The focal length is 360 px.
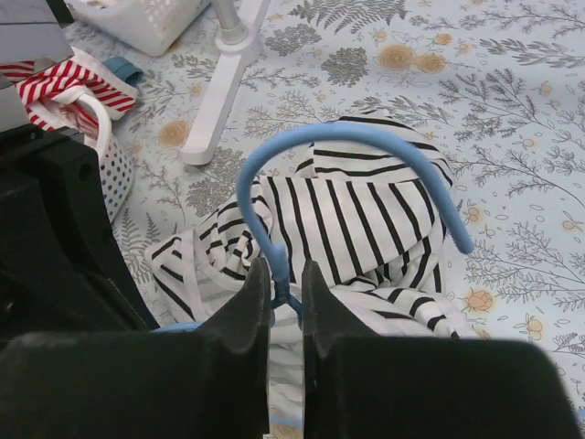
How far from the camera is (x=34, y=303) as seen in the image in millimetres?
152

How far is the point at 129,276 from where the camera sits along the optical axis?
0.562ft

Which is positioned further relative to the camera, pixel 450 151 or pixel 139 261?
pixel 139 261

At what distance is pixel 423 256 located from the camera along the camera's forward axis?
306 mm

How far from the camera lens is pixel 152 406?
0.030 metres

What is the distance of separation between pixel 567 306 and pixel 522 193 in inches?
4.19

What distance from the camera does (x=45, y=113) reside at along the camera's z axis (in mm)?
377

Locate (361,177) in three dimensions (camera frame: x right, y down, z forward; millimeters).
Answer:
(68, -45, 354)

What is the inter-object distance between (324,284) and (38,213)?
106 mm

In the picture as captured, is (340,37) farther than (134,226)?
Yes

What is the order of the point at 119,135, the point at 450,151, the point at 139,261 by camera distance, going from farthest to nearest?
the point at 119,135 → the point at 139,261 → the point at 450,151

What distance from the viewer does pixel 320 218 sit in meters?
0.324

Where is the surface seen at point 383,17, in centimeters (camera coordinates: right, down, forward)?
(11.5, -26.2, 45.3)

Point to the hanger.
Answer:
(365, 135)

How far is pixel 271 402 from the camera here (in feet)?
0.238

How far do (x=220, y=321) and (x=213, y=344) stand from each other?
4.9 centimetres

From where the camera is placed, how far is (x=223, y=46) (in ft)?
1.486

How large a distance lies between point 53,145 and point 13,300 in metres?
0.067
